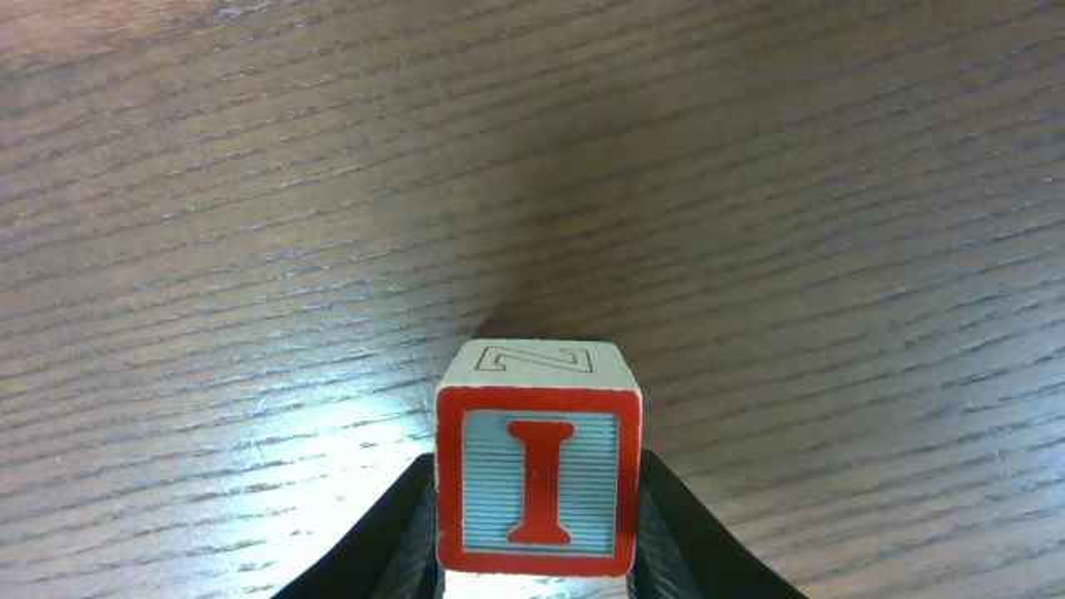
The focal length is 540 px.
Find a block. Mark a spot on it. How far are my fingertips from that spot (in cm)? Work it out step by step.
Where the fingertips would meet: at (526, 495), depth ≈ 9.5 cm
Block: at (538, 398), depth ≈ 7.9 cm
Ahead = object depth - fingertip depth = 7.9 - 9.5 = -1.6 cm
Right of the fingertips ≈ 0.2 cm
Down from the fingertips ≈ -2.0 cm
Total distance = √(ahead² + right² + down²) = √((-1.6)² + 0.2² + (-2.0)²) = 2.6 cm
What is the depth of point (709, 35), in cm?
9.9
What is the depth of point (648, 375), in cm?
10.7
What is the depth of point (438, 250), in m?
0.106
